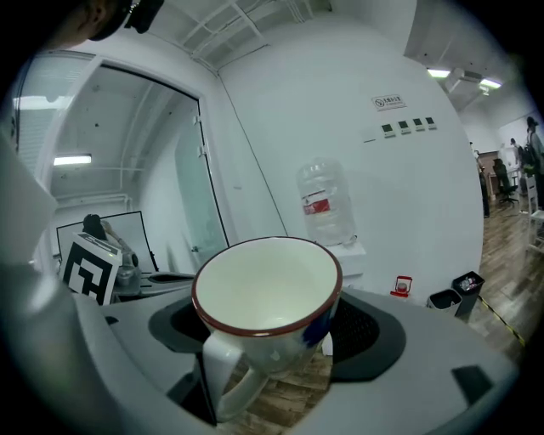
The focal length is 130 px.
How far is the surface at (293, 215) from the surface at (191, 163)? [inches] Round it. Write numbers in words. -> forty inches
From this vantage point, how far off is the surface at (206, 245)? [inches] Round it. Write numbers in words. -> forty-five inches
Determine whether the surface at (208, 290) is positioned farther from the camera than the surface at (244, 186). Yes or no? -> no
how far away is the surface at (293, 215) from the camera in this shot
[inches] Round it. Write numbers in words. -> thirty-six inches
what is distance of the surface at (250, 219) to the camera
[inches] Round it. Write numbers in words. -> forty-one inches
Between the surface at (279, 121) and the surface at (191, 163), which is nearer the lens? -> the surface at (279, 121)
